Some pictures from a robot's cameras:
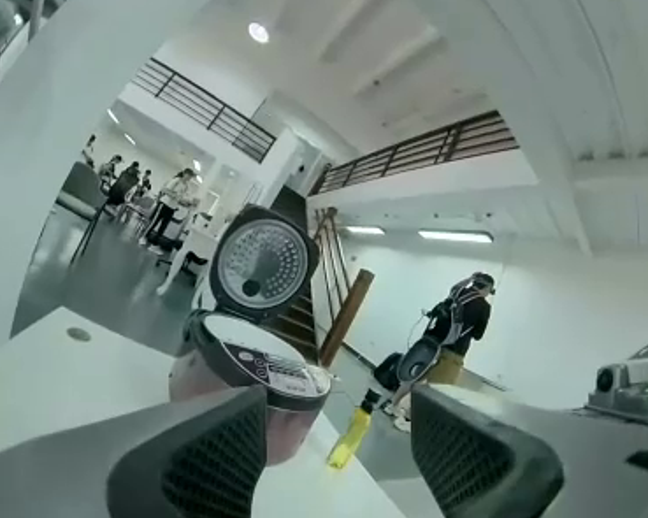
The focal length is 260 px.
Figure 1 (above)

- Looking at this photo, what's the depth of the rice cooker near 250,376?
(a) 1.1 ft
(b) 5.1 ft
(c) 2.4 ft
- (a) 1.1 ft
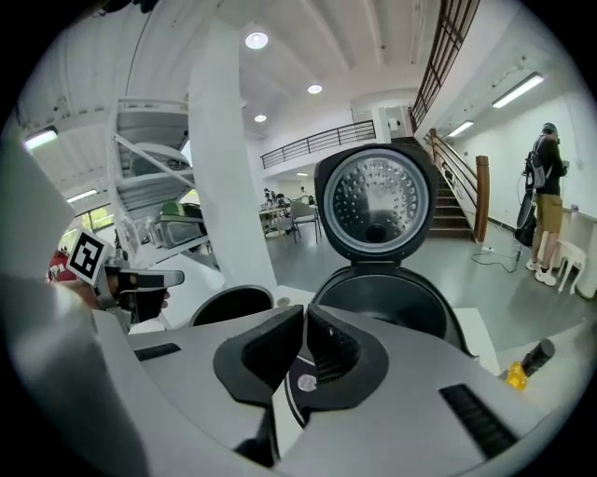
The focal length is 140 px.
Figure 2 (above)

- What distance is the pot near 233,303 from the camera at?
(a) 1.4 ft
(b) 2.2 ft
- (a) 1.4 ft
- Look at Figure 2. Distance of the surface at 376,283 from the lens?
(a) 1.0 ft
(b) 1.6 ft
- (a) 1.0 ft
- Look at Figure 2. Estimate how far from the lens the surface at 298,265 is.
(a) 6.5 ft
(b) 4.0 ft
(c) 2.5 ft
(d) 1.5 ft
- (a) 6.5 ft
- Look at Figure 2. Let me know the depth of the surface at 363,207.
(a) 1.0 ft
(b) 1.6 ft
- (a) 1.0 ft
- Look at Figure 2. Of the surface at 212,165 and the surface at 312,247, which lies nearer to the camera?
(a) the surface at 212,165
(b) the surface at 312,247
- (a) the surface at 212,165
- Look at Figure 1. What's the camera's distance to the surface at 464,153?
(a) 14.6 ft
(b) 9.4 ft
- (b) 9.4 ft
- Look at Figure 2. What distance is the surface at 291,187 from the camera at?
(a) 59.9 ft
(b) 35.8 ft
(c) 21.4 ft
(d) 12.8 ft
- (c) 21.4 ft
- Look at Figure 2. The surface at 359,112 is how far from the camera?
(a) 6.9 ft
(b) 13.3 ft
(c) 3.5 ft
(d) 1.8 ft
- (b) 13.3 ft
